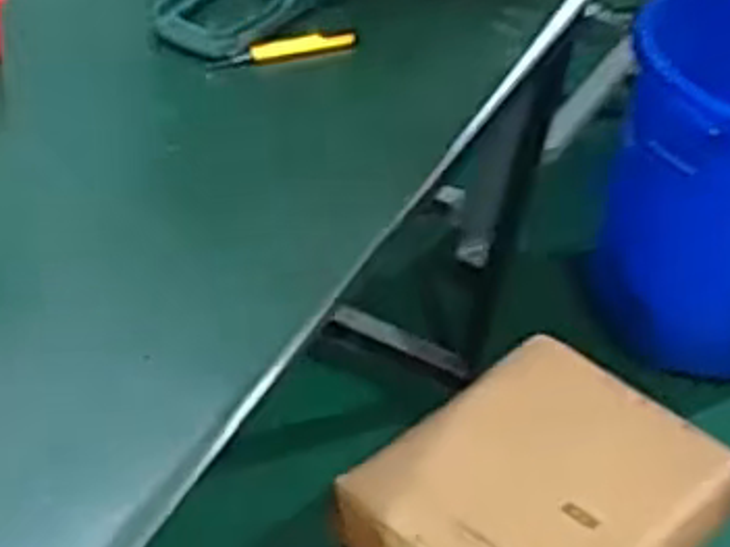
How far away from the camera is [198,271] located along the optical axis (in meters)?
1.18

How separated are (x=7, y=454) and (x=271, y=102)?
457 millimetres

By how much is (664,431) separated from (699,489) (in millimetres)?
73

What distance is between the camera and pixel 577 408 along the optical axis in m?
1.22

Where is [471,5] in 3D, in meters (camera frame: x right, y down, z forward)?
(0.111, -0.297, 1.383)

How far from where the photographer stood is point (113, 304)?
1.15 metres

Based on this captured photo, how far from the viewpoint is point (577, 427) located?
1204 mm

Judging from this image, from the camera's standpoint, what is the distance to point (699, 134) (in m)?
1.66

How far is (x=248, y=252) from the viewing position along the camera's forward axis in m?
1.20

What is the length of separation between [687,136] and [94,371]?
0.94 metres

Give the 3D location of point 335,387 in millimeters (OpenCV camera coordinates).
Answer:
(-47, 173, 1749)

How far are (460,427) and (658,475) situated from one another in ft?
0.65

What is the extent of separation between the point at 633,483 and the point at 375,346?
2.165 ft

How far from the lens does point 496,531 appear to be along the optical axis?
109.5 cm

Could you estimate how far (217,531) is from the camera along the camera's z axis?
1.67m

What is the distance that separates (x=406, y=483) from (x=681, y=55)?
2.762 feet

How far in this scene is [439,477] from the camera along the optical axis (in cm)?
113.5

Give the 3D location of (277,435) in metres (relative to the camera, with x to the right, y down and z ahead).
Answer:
(-0.132, 0.242, 1.716)
